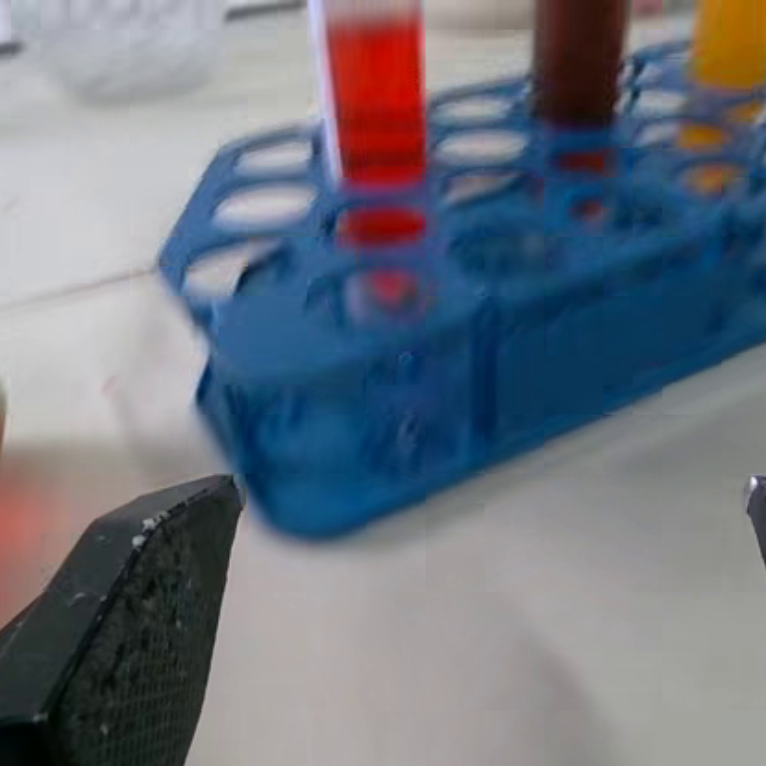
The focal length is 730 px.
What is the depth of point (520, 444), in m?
0.179
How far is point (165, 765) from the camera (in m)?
0.073
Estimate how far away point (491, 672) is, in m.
0.134
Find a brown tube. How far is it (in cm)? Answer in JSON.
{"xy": [580, 32], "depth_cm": 21.0}
